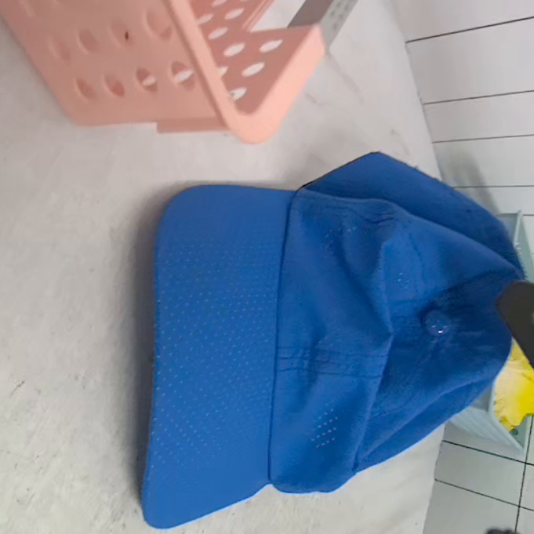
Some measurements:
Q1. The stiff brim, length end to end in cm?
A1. 16.2

